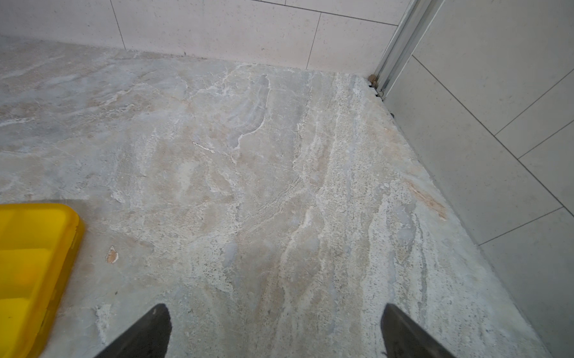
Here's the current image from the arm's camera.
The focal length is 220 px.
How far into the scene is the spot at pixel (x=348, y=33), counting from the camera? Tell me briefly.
The camera is separated from the spot at pixel (x=348, y=33) by 39.7 cm.
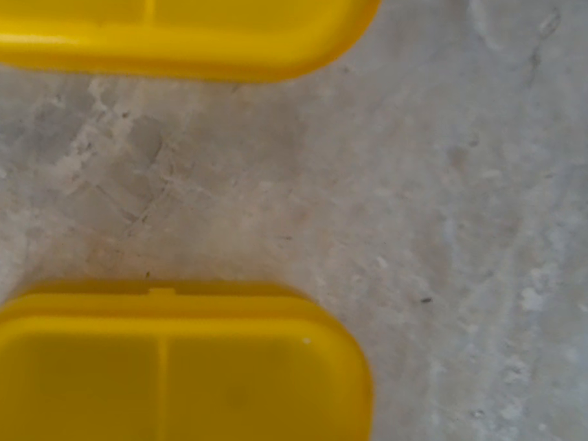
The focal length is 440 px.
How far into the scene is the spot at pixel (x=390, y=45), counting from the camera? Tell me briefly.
The camera is separated from the spot at pixel (x=390, y=45) by 9.8 cm.
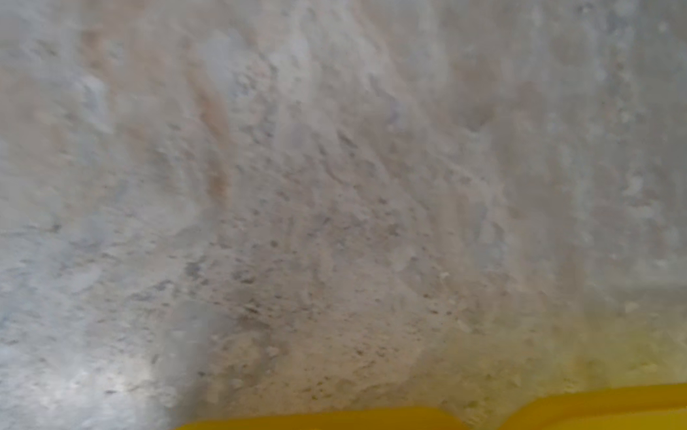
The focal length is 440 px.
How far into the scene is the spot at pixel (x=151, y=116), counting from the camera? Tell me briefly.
The camera is separated from the spot at pixel (x=151, y=116) by 9.1 cm.
